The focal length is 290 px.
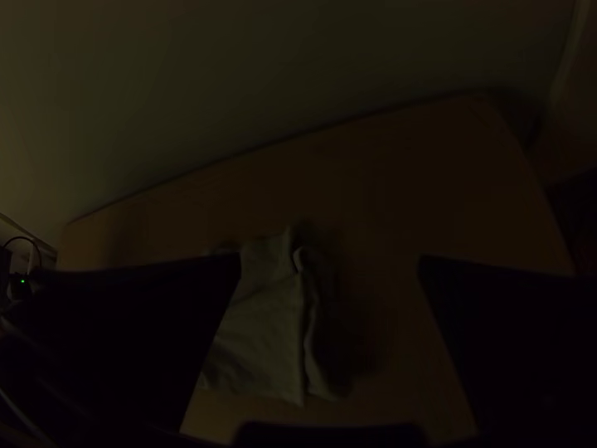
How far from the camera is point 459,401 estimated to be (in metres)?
0.252

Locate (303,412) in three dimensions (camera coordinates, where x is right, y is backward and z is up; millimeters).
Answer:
(-2, -313, -247)

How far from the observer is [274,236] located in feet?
1.380

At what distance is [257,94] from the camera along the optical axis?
0.423 metres

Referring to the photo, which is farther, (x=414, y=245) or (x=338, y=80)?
(x=338, y=80)

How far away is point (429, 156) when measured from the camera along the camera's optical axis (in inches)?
14.83

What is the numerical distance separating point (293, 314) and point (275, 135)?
0.322 meters

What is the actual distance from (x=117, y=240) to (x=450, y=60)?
77.4cm

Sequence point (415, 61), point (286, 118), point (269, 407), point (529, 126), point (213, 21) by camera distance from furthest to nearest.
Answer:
1. point (529, 126)
2. point (286, 118)
3. point (415, 61)
4. point (269, 407)
5. point (213, 21)

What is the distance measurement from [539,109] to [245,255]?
0.761 metres

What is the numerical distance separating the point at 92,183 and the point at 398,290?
0.691 meters

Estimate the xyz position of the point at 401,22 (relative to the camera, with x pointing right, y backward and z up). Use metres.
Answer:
(0.143, -0.314, 0.287)

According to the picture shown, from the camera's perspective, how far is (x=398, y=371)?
0.295m

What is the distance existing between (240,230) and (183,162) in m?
0.223

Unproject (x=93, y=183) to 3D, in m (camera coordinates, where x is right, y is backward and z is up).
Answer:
(-0.507, -0.561, 0.078)

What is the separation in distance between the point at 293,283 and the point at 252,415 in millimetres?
206

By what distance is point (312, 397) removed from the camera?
31.8 cm

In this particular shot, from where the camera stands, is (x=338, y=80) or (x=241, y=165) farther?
(x=241, y=165)

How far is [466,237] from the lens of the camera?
0.319 metres

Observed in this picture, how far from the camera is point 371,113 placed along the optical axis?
1.583 feet

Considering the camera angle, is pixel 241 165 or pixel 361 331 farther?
pixel 241 165

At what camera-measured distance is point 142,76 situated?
0.347 metres

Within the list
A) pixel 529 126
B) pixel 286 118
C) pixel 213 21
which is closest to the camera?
pixel 213 21
